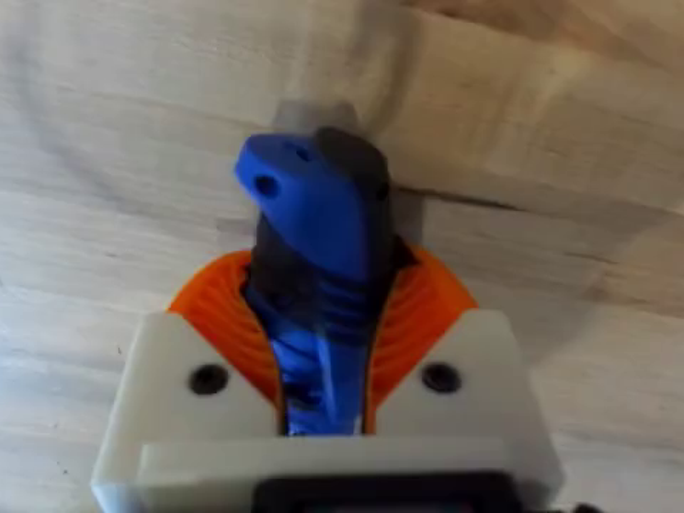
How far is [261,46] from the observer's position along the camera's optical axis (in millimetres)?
167

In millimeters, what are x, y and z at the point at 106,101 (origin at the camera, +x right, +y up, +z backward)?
(-81, 53, -174)

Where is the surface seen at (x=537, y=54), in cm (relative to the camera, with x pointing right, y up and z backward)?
(6.4, 6.6, -17.3)

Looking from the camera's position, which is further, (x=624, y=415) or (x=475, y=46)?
(x=624, y=415)

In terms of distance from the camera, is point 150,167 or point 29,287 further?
point 29,287

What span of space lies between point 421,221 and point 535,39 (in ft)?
0.24

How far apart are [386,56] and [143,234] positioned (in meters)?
0.11

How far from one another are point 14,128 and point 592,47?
198 mm

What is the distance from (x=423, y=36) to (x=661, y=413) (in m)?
0.23

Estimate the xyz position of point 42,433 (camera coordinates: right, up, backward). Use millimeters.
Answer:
(-155, -92, -262)

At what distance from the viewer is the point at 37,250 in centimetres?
20.4

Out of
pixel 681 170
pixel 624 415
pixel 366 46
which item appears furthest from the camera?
pixel 624 415

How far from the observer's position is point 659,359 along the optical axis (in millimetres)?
251

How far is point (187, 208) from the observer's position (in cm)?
19.7

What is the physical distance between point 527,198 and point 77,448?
252mm

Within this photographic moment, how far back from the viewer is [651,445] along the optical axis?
28.4cm

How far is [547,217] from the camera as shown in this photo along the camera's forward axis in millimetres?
207

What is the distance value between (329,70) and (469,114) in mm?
51

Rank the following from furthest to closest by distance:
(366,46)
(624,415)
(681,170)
(624,415), (681,170), (366,46)

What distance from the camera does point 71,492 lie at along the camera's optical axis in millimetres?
287

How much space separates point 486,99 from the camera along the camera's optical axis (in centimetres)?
18.0

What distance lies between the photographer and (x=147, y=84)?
172 mm

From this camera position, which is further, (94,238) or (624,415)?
(624,415)
